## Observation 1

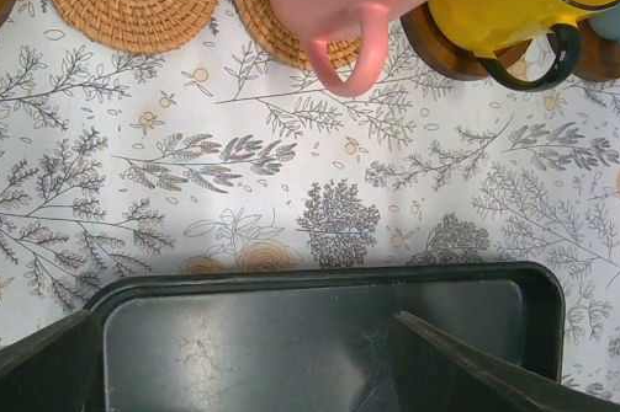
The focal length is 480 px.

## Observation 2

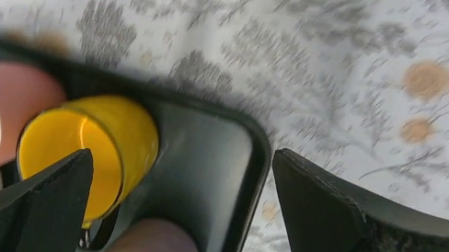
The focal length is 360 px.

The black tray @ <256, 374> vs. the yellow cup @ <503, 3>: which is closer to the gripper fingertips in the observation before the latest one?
The black tray.
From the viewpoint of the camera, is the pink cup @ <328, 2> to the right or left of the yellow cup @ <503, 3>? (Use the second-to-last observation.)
Left.
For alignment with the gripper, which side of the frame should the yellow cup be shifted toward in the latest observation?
Right.
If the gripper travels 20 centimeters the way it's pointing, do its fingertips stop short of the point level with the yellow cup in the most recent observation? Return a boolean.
False
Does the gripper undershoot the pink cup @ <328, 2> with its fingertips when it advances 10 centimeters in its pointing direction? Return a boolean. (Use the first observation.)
True
